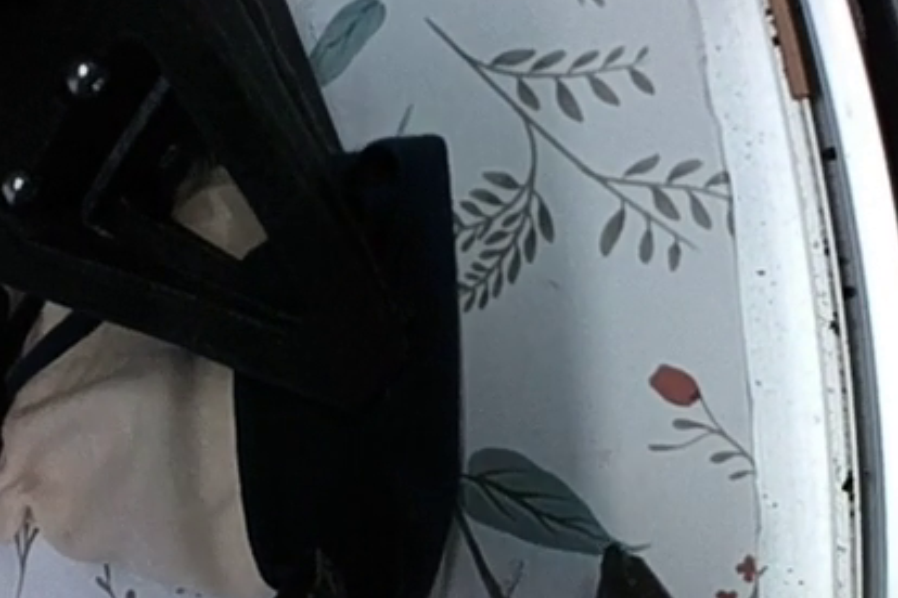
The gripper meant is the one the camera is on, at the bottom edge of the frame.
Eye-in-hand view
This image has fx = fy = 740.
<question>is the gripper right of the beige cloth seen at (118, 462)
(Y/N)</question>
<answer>Y</answer>
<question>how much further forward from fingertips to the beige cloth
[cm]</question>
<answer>3.7</answer>
